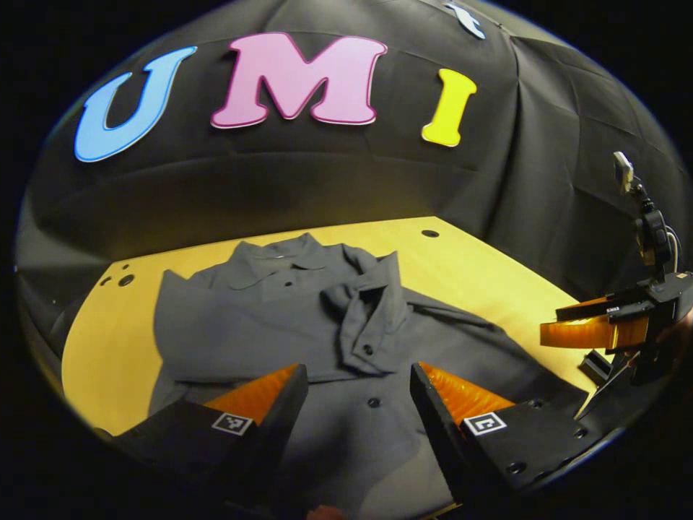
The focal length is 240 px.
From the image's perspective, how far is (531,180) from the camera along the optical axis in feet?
1.728

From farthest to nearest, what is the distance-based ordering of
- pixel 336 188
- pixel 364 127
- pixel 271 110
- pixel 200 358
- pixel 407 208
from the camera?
pixel 407 208, pixel 336 188, pixel 364 127, pixel 271 110, pixel 200 358

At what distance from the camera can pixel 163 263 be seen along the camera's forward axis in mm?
459

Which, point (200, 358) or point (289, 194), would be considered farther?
point (289, 194)

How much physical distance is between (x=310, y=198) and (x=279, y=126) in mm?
220

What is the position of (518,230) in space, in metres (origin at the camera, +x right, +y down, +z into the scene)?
(0.578, -0.119, 0.618)

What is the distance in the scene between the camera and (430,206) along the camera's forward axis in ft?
2.384

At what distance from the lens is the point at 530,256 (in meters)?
0.578

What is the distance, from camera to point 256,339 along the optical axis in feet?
0.856

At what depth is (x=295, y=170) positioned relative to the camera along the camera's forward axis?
0.489 m

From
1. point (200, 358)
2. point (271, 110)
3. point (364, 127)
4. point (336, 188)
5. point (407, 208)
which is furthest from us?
point (407, 208)

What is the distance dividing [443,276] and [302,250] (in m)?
0.317

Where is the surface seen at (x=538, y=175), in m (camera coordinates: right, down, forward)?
(0.606, -0.318, 0.497)

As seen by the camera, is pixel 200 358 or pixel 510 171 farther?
pixel 510 171

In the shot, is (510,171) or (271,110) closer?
(271,110)

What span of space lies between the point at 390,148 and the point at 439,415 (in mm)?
616

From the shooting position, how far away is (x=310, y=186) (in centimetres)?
53.4

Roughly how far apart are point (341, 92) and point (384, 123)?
5.68 inches

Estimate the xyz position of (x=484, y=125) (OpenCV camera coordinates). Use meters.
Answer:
(0.446, -0.516, 0.541)

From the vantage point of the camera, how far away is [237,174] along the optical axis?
44.3cm

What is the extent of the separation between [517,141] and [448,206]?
39.5 centimetres

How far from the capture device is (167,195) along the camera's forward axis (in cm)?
39.4

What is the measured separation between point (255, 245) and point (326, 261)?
0.606 ft
